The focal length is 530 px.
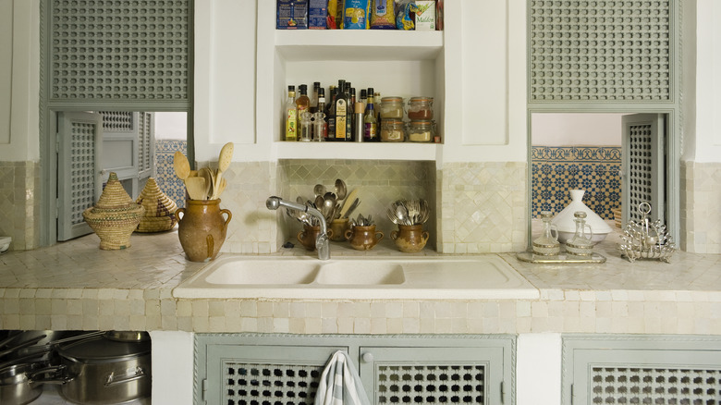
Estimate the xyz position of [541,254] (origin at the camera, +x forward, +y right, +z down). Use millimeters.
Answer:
(2389, 809, 234)

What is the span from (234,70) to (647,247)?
2060 millimetres

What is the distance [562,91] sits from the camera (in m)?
2.61

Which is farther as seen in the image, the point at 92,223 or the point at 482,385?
the point at 92,223

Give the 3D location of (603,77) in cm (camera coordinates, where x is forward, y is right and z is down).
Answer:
(259, 118, -61)

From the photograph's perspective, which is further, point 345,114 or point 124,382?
point 345,114

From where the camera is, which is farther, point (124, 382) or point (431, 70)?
point (431, 70)

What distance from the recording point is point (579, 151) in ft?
13.7

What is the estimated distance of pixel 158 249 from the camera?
2654 mm

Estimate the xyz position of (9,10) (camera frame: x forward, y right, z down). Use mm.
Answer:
(2551, -1678, -917)

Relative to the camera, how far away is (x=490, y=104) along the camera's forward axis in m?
2.53

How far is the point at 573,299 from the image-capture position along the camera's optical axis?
6.17ft

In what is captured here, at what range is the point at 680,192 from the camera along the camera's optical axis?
260cm

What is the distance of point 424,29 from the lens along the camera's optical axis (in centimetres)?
256

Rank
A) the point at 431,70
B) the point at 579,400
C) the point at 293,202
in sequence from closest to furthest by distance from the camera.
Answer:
1. the point at 579,400
2. the point at 293,202
3. the point at 431,70

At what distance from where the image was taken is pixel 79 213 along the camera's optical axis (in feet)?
9.53

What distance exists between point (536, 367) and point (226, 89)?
1804 mm

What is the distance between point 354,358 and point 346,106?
50.7 inches

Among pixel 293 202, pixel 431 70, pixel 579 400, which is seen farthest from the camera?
pixel 431 70

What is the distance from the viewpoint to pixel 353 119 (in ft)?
8.87

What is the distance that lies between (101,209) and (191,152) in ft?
1.65

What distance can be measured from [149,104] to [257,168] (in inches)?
24.8

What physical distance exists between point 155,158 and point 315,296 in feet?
9.19
